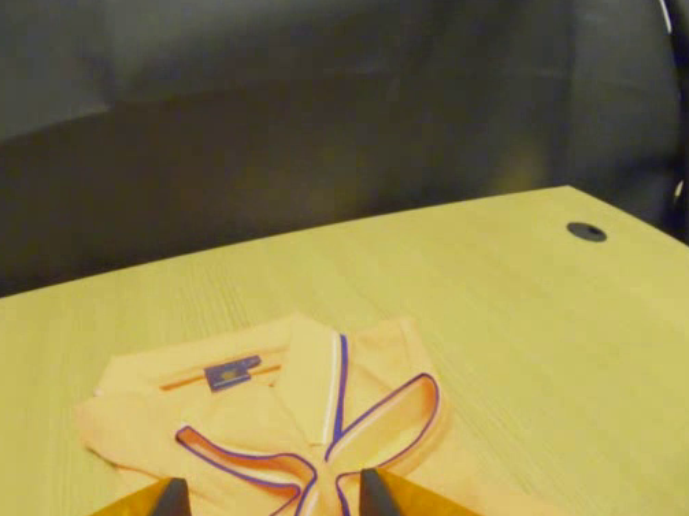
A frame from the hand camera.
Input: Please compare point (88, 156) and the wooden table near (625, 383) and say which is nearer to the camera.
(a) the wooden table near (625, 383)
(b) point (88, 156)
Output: a
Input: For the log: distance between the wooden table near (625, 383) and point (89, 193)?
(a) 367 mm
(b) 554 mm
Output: b
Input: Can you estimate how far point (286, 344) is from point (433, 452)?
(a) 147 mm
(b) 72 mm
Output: a
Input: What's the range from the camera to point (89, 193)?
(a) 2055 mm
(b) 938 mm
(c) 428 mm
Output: c
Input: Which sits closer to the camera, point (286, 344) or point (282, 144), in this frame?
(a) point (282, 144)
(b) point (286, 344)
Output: b
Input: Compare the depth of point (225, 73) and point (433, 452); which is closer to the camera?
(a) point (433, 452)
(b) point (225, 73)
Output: a
